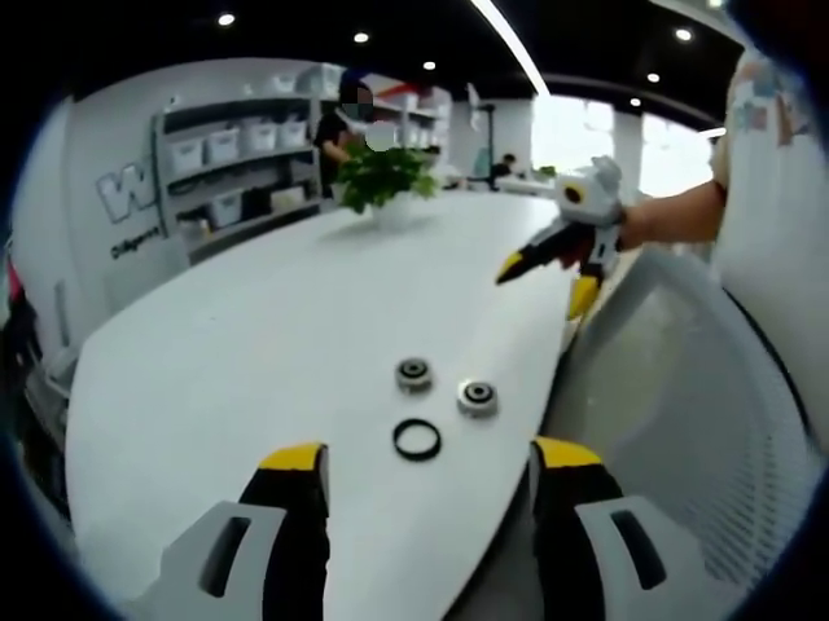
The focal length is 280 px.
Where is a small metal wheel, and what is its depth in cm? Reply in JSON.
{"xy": [476, 395], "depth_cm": 26.4}
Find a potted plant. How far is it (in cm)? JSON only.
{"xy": [381, 181], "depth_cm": 77.4}
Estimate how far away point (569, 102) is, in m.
3.21
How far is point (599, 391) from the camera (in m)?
0.25
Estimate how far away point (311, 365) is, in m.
0.34
